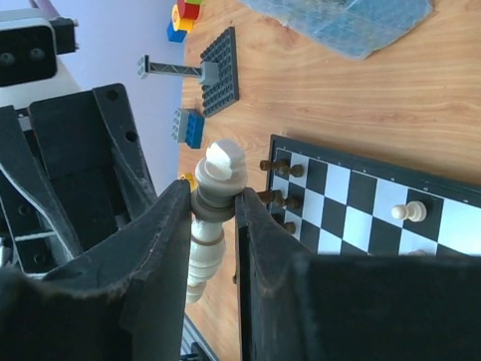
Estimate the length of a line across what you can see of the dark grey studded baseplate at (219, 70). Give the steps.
True size ≈ 13.2 cm
Edges: (219, 36), (220, 110)
Apparent size = √((220 − 219)² + (110 − 36)²) = 74 px
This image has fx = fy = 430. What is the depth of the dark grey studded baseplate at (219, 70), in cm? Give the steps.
Depth = focal length × true size / apparent size = 430 × 13.2 / 74 = 76.7 cm
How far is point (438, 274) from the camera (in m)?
0.033
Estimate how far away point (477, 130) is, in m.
0.327
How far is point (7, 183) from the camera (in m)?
0.247
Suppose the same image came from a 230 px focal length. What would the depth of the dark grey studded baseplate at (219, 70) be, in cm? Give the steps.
Depth = focal length × true size / apparent size = 230 × 13.2 / 74 = 41.0 cm
